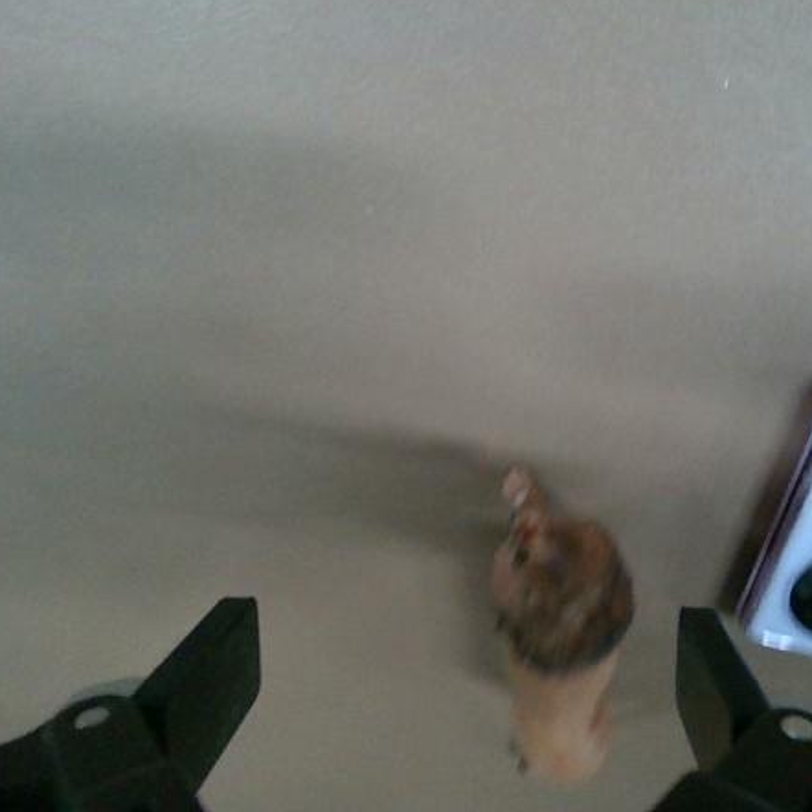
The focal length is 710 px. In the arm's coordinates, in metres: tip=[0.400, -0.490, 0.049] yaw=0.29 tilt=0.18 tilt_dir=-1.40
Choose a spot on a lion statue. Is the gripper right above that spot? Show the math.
Lion statue: pixel (559, 620)
Spot straight below the gripper: (484, 538)
Error right in the image ≈ 0.020 m
Error up in the image ≈ 0.002 m
Image right, in the arm's axes = (cos(yaw), sin(yaw)) = (cos(0.29), sin(0.29)) = (0.958, 0.286)
Image up, in the arm's axes = (-sin(yaw), cos(yaw)) = (-0.286, 0.958)
Move = error right × image right + error up × image up = 0.020 × (0.958, 0.286) + 0.002 × (-0.286, 0.958) = (0.019, 0.008) m
New position = tip + move = (0.400, -0.490) + (0.019, 0.008) = (0.419, -0.482) m
Length of the move = √(0.019² + 0.008²) = 0.021 m
Lined up (within 0.02 m)? 0.021 ≥ 0.02, so no
